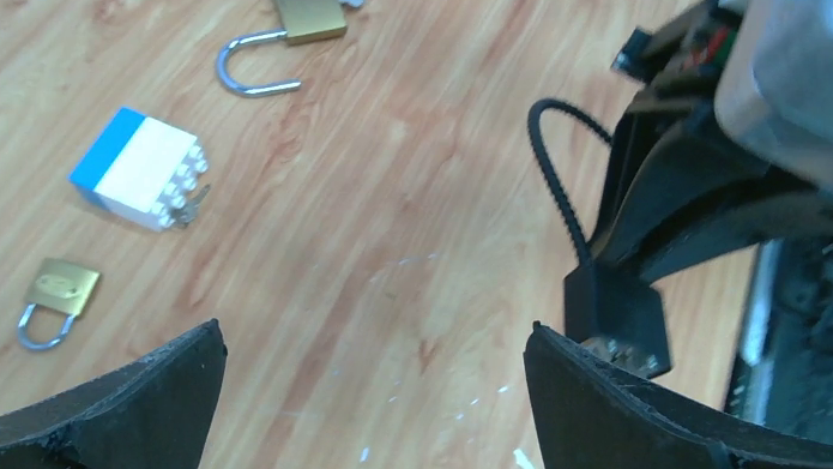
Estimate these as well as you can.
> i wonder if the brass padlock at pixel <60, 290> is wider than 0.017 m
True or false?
true
